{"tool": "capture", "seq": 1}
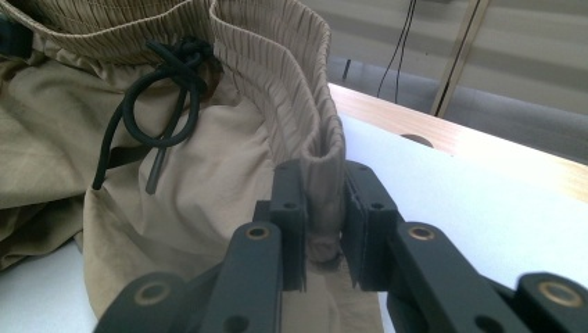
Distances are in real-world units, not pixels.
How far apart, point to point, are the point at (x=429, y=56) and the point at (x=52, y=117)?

55.1 in.

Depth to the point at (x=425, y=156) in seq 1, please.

13.4 in.

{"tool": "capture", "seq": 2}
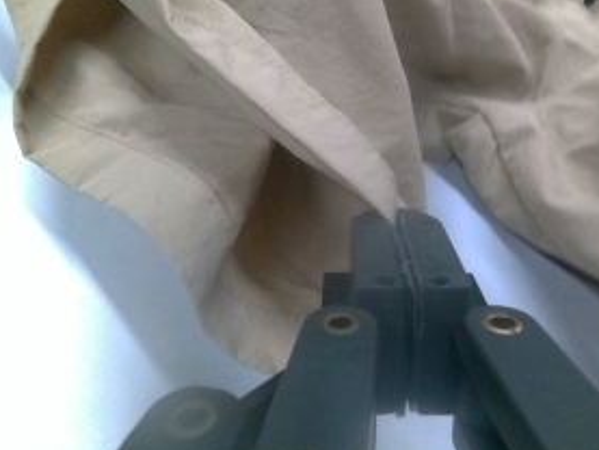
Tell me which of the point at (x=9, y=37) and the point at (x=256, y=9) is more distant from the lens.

The point at (x=9, y=37).

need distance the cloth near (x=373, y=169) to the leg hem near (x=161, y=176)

2.1 in.

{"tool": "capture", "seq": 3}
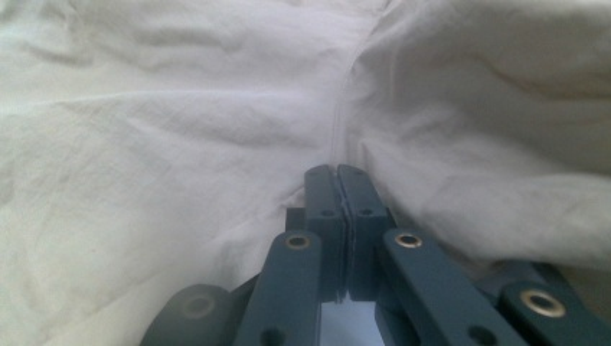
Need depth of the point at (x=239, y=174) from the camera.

5.2 in.

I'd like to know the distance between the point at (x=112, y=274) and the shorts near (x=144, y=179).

1.5 in.

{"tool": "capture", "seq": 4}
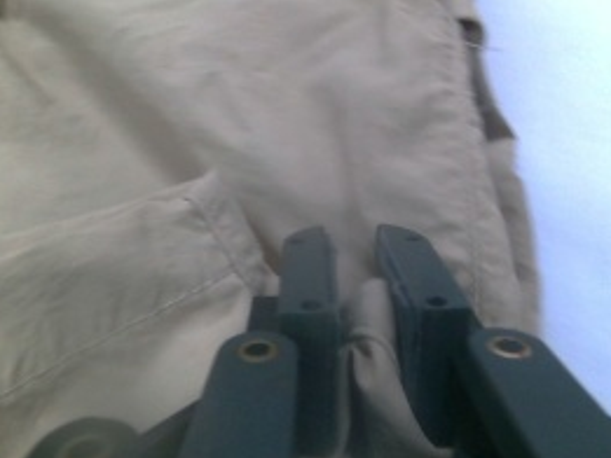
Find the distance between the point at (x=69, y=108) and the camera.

7.4 in.

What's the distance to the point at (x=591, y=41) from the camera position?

8.2 in.

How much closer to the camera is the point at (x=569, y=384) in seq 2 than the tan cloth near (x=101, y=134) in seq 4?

5.0 in.

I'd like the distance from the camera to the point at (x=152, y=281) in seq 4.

4.9 in.

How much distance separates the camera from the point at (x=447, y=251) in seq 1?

2.5 in.

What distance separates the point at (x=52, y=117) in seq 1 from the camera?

9.5 in.

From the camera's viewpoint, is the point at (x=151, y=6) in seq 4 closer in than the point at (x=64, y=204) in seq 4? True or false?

False.

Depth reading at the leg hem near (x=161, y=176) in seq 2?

4.8 in.

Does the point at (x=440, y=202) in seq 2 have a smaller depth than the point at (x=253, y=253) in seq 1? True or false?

False.

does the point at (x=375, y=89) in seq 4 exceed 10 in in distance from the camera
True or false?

False.

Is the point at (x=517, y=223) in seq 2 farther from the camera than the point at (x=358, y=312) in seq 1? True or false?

False.

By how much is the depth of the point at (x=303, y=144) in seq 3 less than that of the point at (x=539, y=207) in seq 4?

0.8 in.

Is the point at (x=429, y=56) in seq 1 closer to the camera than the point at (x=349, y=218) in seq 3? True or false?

False.

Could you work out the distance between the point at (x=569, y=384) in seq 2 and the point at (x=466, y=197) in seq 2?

5.7 in.

